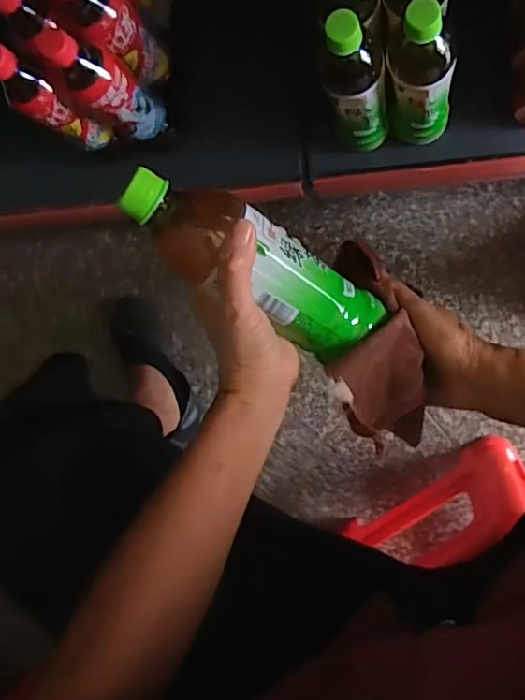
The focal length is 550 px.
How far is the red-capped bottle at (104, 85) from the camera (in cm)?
59.7
